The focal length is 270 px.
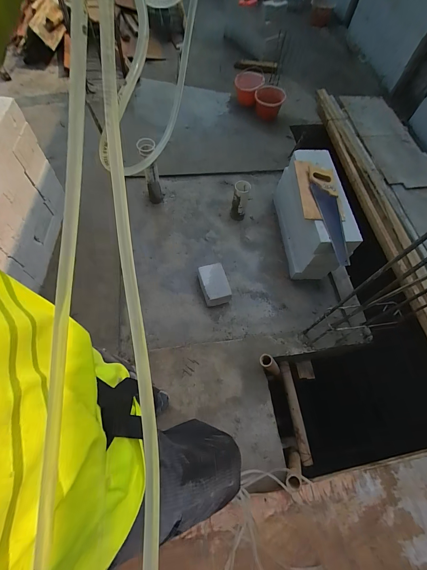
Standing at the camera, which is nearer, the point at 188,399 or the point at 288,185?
the point at 188,399

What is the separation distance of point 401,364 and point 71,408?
1.878 metres

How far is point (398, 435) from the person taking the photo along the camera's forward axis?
1.576 m

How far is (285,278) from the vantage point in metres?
1.589

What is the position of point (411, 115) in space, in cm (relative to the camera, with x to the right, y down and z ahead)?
(156.3, -133.7, 212.4)

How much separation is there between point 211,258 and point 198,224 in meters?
0.250

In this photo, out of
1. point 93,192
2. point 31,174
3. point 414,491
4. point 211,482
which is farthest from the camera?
point 93,192

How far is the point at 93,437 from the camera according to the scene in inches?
11.68

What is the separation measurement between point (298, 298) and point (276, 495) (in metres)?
0.914

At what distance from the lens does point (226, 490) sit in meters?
0.550

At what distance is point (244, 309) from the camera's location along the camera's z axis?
1484 mm

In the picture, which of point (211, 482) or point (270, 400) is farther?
point (270, 400)

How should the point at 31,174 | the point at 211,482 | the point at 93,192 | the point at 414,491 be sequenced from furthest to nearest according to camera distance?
1. the point at 93,192
2. the point at 31,174
3. the point at 414,491
4. the point at 211,482

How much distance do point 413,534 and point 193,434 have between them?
1.092 metres

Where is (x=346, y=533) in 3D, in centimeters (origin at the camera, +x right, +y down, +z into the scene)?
(50.4, 94.0, 101.9)

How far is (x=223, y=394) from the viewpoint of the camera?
4.164 feet

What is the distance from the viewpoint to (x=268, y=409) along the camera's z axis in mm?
1235

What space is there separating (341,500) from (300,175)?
1407 mm

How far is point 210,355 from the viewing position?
1331 mm

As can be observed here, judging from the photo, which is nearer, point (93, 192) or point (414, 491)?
point (414, 491)

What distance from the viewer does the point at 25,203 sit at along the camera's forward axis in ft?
4.366

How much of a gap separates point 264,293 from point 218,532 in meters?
1.049

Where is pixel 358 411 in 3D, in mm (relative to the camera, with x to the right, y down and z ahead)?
(923, 807, 1716)
